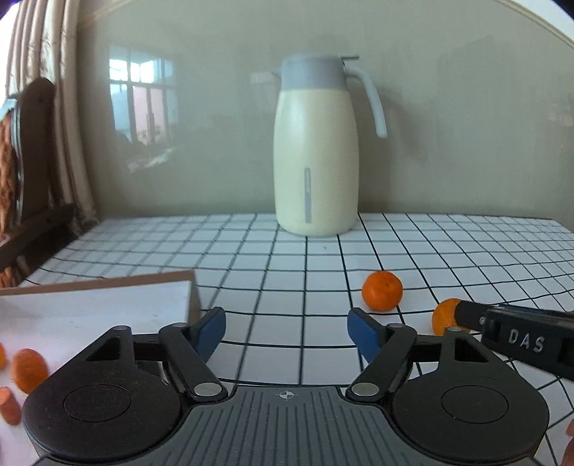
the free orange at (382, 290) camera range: 23.0 centimetres
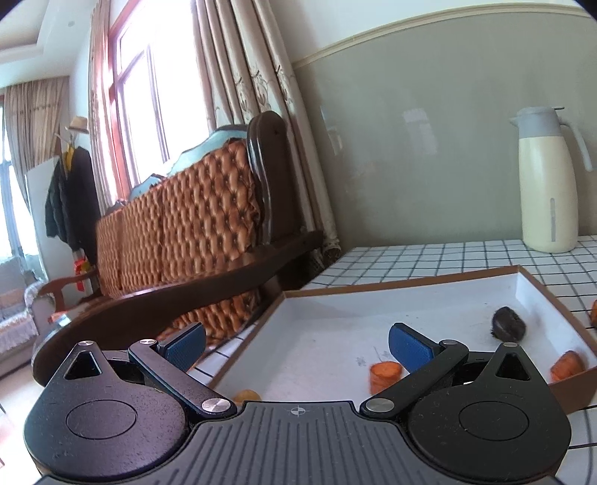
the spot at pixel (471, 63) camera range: 42.4 centimetres
